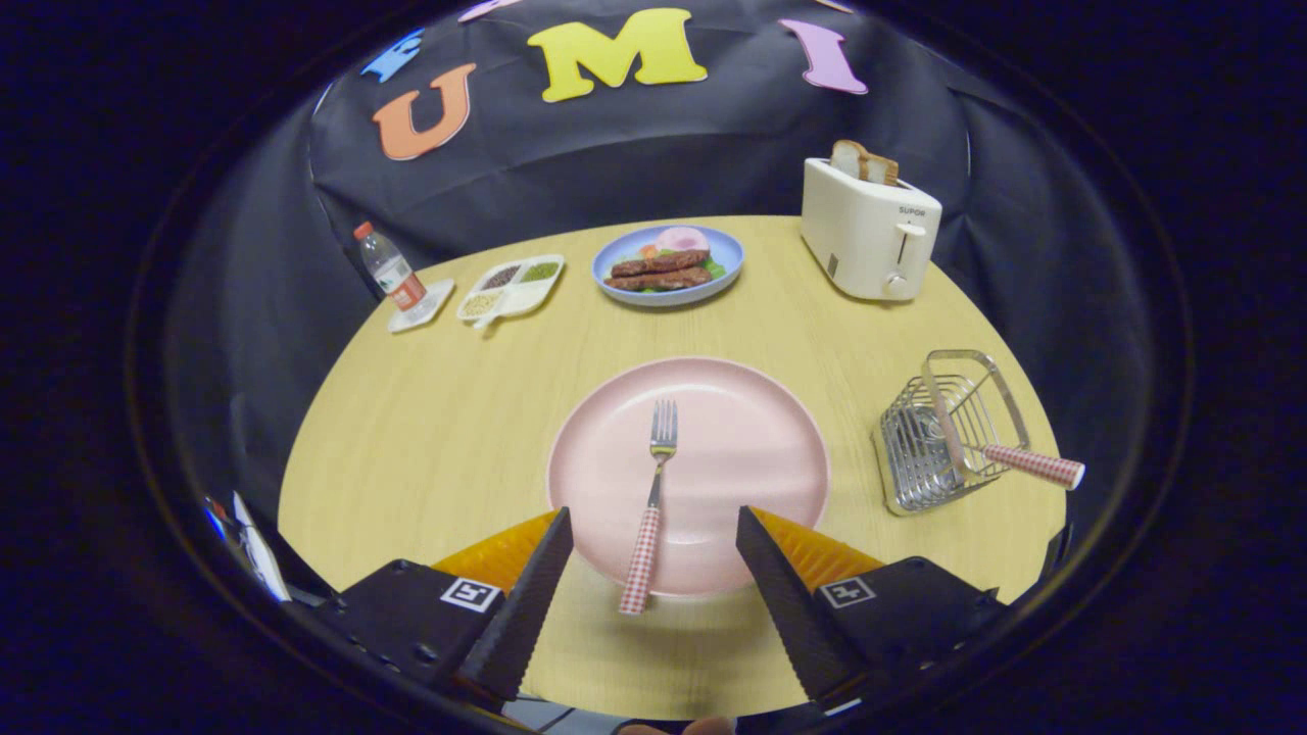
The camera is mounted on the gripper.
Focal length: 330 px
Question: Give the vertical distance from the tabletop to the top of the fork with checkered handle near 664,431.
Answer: about 1.7 in

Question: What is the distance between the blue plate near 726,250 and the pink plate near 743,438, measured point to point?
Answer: about 12.7 in

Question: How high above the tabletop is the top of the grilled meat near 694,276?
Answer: about 1.7 in

